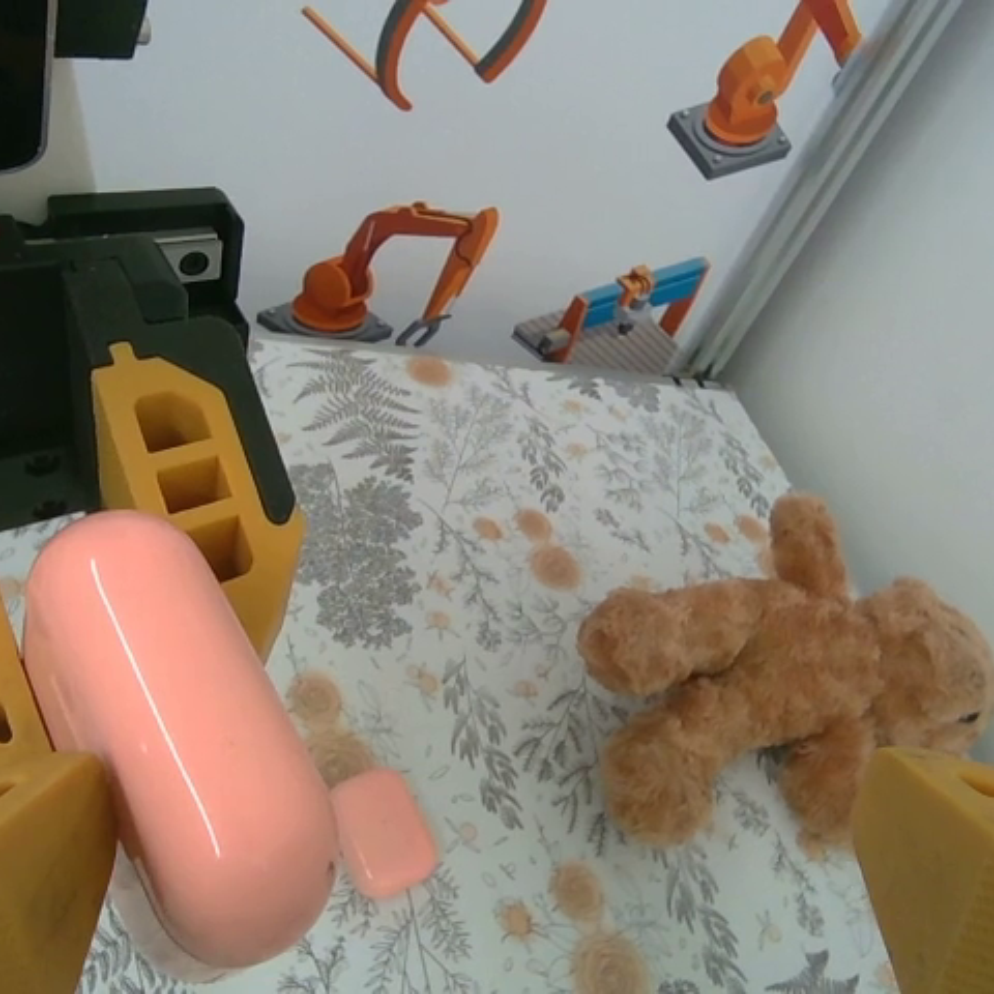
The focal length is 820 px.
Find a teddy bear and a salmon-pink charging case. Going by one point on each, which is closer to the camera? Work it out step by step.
Teddy bear: at (758, 663), depth ≈ 48.6 cm
Salmon-pink charging case: at (145, 674), depth ≈ 9.3 cm
Comparison: 9.3 < 48.6
Closer: salmon-pink charging case
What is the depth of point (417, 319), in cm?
77.8
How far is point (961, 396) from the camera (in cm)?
63.9
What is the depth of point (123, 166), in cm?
60.7
